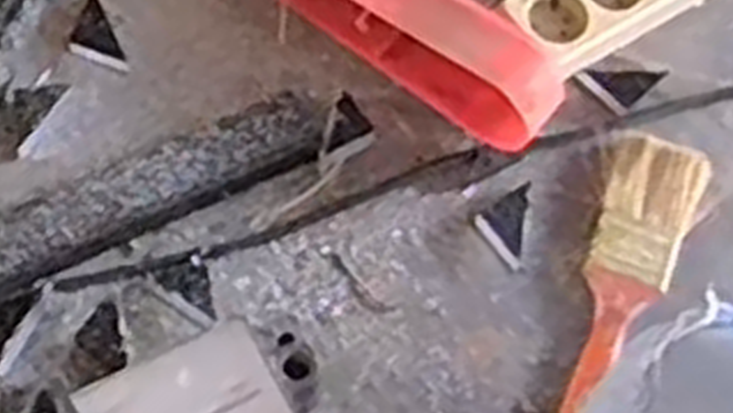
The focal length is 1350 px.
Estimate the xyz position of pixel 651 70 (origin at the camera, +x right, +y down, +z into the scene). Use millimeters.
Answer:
(177, -85, 867)

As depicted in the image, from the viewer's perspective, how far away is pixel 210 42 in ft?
2.821

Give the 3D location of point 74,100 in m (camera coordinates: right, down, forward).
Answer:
(-0.182, -0.066, 0.827)

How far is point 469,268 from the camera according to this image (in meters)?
0.815

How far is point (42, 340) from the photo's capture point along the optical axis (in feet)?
2.516

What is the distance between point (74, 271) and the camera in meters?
0.784

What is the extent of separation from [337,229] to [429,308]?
0.072 meters

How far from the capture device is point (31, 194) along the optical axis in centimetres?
80.4

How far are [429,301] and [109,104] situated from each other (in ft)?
0.759

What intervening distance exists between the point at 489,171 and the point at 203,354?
22.7 cm

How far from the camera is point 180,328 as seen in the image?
77.4cm

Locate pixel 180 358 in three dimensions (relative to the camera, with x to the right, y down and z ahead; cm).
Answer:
(-9.6, 7.9, 69.7)

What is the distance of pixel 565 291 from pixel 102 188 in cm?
28.1

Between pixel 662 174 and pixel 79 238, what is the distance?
350mm

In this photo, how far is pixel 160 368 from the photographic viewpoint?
2.277 ft

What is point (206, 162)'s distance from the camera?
80.8 cm

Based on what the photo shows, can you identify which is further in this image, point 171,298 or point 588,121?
point 588,121

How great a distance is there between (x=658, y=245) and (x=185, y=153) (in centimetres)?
28.4

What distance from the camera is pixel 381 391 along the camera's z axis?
0.784 meters
